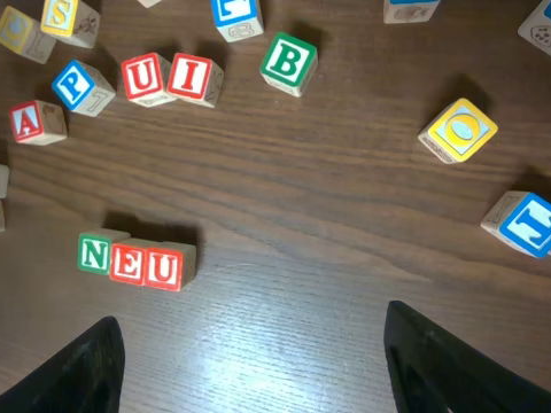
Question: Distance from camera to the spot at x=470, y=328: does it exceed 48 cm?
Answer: No

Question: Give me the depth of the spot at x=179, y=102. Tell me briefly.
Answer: Roughly 29.7 cm from the viewpoint.

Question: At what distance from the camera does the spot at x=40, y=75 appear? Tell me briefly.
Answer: About 31.4 cm from the camera.

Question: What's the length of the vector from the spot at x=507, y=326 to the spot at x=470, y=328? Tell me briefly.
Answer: Just about 2.4 cm.

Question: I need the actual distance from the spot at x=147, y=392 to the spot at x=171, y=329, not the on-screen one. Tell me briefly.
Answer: Just about 6.5 cm.

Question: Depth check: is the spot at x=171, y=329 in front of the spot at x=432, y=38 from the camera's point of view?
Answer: No

